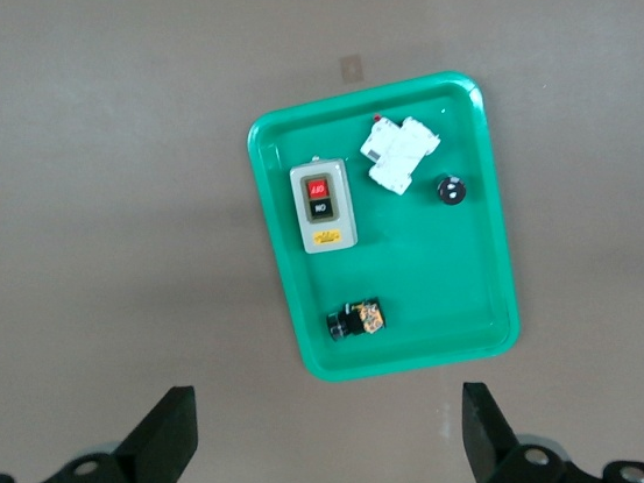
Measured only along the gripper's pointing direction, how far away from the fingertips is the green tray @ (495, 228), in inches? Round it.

13

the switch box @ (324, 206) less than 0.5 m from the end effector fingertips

Yes

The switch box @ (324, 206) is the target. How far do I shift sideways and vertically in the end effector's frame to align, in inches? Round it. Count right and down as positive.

(-1, -2)

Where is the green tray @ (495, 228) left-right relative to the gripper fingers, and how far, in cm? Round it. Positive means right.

+16

